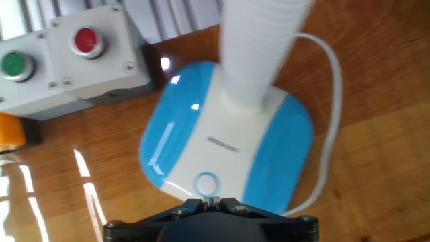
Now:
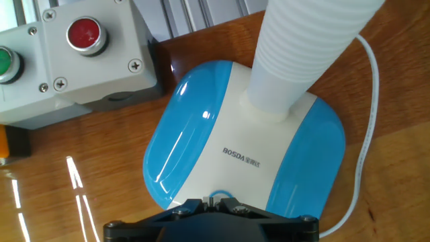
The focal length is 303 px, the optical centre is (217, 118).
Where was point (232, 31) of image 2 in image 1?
[217, 34]
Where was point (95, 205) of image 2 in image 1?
[98, 186]
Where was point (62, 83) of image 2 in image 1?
[69, 82]
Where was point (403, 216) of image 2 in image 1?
[362, 195]
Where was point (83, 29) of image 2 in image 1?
[85, 36]
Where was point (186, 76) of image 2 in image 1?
[175, 75]
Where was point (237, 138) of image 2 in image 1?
[218, 128]
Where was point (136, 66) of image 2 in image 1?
[130, 67]
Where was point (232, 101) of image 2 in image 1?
[214, 96]
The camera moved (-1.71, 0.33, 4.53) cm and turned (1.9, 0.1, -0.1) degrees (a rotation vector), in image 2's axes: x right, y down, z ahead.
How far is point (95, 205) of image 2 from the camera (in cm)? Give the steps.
In image 1: (98, 186)
Lens distortion: small
Without the rotation = (98, 186) rotated by (-1.9, -0.1, 0.1) degrees = (96, 196)
Shift in y = 196 - 205 = -9 px, too small to triangulate
Depth: about 30.2 cm
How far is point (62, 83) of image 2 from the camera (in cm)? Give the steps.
In image 1: (69, 82)
Lens distortion: small
Without the rotation = (69, 82) rotated by (-1.9, -0.1, 0.1) degrees = (69, 92)
Shift in y = 92 - 83 = 9 px, too small to triangulate
Depth: about 23.7 cm
